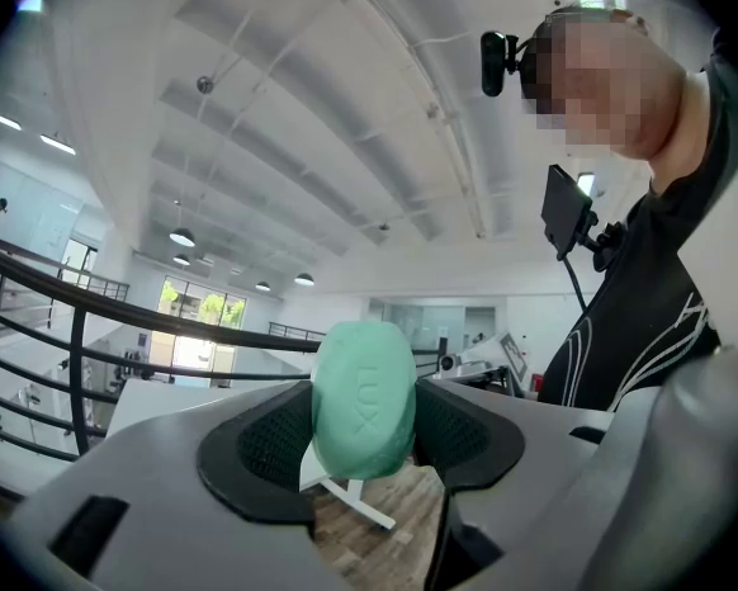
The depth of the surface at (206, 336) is seventy-four centimetres.
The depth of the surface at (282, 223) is four hundred seventy-two centimetres.
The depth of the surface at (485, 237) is three hundred ninety-five centimetres.
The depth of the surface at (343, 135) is two hundred twenty-five centimetres.
